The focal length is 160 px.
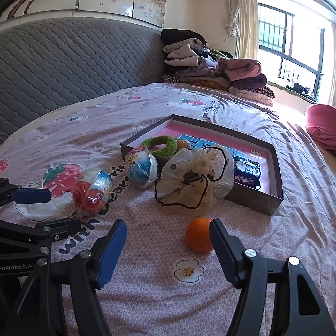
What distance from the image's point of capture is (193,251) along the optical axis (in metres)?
0.163

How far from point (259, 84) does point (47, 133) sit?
4.427 ft

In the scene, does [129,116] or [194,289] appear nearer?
[194,289]

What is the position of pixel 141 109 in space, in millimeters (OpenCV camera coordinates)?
(-97, -216, 555)

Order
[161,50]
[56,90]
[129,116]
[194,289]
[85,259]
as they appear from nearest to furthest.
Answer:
1. [85,259]
2. [194,289]
3. [129,116]
4. [56,90]
5. [161,50]

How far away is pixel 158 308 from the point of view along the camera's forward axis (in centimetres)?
11.0

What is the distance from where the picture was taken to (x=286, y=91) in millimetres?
1934

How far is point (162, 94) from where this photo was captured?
0.746 m

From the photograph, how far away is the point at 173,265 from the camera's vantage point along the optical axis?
0.492ft

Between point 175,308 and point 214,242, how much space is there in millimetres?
89

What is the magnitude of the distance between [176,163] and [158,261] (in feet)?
0.400

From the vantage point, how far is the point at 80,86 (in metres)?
0.679

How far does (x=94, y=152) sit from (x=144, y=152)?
156 millimetres

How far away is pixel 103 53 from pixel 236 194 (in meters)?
1.022

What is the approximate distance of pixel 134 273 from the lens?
13.9cm

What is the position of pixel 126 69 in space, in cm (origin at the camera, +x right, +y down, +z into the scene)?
(-29.1, -69.6, 93.0)

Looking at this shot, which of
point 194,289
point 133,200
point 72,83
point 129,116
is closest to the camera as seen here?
point 194,289

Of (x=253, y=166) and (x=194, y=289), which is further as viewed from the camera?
(x=253, y=166)

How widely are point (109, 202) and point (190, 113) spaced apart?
45.1cm

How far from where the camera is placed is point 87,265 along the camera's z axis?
63mm

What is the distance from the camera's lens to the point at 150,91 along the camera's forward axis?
78.4cm

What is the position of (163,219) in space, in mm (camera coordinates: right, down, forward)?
(-6, 65, 192)

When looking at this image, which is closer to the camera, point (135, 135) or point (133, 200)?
point (133, 200)
